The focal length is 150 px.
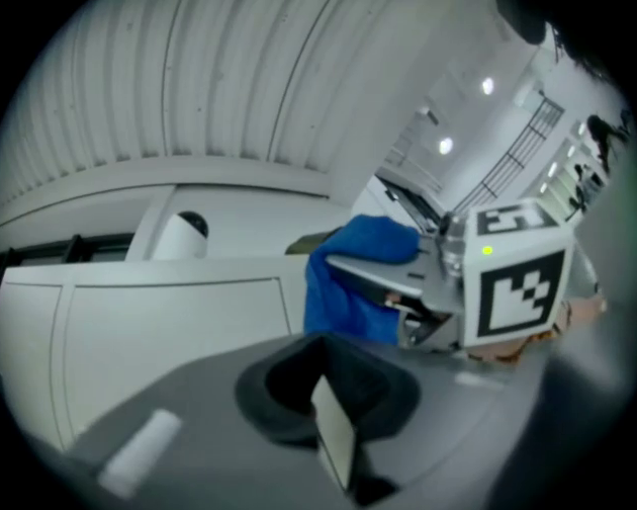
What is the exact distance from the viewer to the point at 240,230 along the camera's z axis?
30.44 inches

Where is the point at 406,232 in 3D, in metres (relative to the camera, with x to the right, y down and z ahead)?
(0.078, -0.020, 0.123)

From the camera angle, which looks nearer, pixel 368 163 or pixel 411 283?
pixel 411 283

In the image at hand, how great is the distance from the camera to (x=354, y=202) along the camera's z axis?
1315mm

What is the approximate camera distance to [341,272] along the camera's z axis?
138mm

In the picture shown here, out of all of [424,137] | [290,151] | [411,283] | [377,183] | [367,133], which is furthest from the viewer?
[424,137]

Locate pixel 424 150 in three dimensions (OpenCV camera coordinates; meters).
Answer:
(3.187, -3.186, 3.529)

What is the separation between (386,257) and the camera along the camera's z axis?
124 millimetres

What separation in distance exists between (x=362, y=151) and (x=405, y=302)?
120.2cm

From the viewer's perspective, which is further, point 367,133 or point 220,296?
point 367,133

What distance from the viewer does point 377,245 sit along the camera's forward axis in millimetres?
128

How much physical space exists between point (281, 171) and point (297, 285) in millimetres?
1094

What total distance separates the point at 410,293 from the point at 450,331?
0.037 metres

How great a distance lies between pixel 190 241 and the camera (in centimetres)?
16.9

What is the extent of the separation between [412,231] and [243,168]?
43.70 inches

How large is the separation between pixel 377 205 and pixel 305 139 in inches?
40.70

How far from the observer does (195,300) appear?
0.120 metres

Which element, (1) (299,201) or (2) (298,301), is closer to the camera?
(2) (298,301)

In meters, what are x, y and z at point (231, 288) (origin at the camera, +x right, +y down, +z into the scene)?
(-0.089, 0.034, 0.141)

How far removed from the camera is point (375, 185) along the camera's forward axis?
1987mm

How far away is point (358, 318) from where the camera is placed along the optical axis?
12.8 centimetres

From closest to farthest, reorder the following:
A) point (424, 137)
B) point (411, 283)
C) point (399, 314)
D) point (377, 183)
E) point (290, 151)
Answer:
point (411, 283)
point (399, 314)
point (290, 151)
point (377, 183)
point (424, 137)

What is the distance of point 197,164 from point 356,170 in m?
1.125
